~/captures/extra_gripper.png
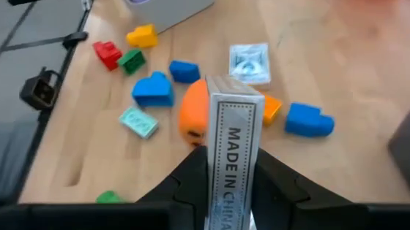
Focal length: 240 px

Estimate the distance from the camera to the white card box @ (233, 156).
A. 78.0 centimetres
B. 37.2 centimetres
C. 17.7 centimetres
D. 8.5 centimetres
D.
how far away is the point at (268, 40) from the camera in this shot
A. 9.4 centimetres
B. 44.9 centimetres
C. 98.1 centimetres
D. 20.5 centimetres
B.
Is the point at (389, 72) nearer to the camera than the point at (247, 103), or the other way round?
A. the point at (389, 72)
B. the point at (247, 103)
B.
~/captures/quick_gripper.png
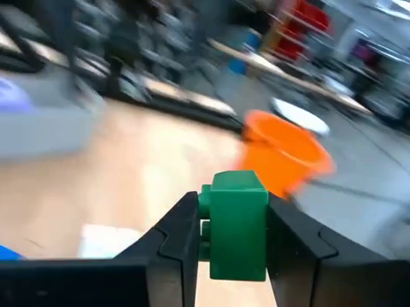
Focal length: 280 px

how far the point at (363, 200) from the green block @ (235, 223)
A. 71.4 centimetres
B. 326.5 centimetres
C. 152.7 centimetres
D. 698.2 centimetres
B.
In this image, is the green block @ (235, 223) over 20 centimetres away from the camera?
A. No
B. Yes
A.
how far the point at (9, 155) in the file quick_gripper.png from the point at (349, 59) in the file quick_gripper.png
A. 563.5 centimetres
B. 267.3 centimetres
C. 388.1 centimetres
A.
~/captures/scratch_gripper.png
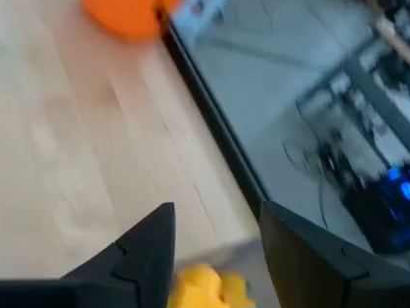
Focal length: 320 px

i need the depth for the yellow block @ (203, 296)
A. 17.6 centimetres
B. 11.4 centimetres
A.
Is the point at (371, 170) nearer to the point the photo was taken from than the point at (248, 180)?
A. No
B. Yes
A.
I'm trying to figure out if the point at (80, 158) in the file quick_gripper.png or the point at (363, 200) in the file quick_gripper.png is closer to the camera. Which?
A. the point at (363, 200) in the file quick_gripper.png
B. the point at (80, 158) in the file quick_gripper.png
B.
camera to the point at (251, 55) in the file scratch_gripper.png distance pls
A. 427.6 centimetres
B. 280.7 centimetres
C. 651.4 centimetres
B.
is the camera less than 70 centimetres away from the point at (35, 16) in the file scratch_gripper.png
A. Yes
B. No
A.
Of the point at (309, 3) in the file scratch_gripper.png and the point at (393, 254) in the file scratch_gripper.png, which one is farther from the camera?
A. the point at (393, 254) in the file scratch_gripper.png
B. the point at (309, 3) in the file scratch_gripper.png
B.
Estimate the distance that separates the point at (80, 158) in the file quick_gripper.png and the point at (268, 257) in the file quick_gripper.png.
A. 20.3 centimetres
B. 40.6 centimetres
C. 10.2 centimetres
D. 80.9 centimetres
B.
